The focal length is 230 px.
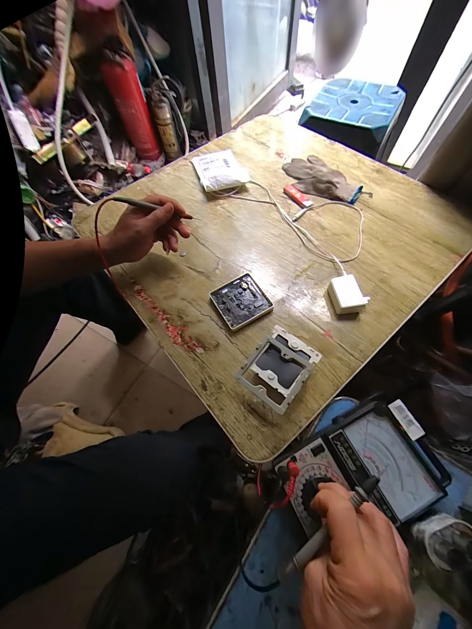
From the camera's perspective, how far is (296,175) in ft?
1.879

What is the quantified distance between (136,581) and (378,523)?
0.738 meters

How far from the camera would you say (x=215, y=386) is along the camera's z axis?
1.187ft

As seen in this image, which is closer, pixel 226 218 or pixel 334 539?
pixel 334 539

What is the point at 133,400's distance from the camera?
82.9 centimetres

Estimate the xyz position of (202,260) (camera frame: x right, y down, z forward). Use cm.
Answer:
(-6.8, -11.0, 47.3)

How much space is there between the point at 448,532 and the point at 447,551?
23 mm

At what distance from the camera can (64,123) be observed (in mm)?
1043

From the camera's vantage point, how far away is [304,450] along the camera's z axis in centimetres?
29.3

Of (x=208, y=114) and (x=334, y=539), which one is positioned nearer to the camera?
(x=334, y=539)

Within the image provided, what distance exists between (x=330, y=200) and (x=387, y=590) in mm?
592

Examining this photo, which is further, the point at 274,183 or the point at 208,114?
the point at 208,114

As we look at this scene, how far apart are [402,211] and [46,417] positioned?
0.934 m

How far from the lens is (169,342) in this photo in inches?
15.69

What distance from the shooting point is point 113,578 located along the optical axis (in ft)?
2.159

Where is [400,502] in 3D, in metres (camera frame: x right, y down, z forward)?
(0.186, 0.213, 0.263)

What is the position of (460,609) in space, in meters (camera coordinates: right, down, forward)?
(0.241, 0.318, 0.250)

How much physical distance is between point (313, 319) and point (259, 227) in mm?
239

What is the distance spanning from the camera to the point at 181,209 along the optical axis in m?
0.399

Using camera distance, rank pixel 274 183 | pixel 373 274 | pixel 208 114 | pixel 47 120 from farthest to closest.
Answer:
pixel 208 114, pixel 47 120, pixel 274 183, pixel 373 274

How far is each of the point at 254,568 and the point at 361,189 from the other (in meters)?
0.700

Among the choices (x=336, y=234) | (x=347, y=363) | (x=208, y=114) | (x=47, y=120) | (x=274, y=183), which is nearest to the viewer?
(x=347, y=363)

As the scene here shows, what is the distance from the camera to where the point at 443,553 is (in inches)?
8.62
